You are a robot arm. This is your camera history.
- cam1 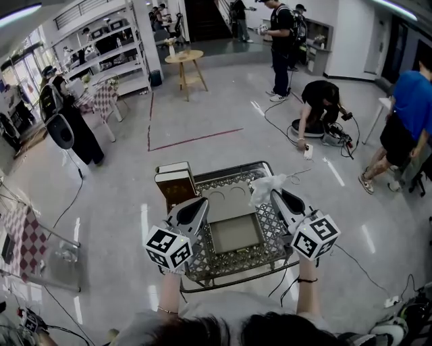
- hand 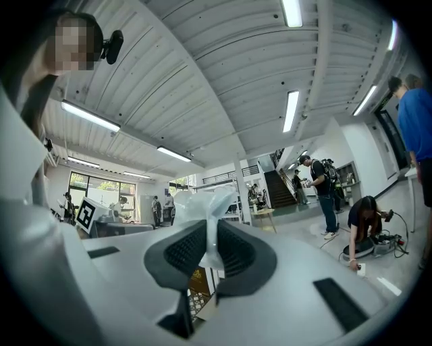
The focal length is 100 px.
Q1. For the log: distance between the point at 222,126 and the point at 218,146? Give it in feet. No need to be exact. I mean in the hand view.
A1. They're about 3 feet apart.

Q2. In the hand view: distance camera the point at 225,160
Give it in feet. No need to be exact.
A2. It's 14 feet away.

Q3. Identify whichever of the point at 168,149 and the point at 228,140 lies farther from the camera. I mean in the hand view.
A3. The point at 228,140.

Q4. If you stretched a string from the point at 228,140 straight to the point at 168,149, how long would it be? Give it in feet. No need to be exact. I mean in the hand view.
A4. Looks like 6 feet.

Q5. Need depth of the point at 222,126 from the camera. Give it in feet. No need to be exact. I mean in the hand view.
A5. Roughly 8 feet.

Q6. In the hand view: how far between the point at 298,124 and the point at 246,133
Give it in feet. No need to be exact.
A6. My estimate is 6 feet.

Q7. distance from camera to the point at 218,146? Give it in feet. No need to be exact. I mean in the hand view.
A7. Roughly 11 feet.

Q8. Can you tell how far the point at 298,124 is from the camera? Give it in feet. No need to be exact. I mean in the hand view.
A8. I'd say 8 feet.

